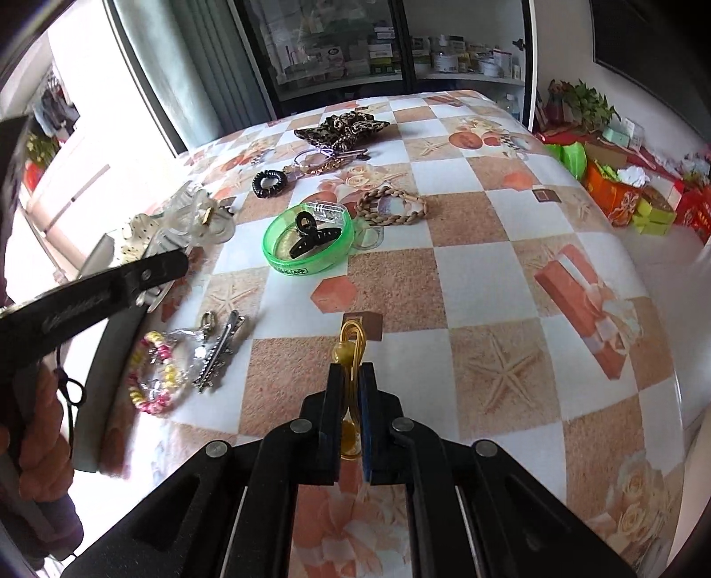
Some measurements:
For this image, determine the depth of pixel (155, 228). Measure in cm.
23.2
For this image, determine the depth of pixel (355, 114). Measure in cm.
29.4
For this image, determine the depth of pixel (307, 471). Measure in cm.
6.1
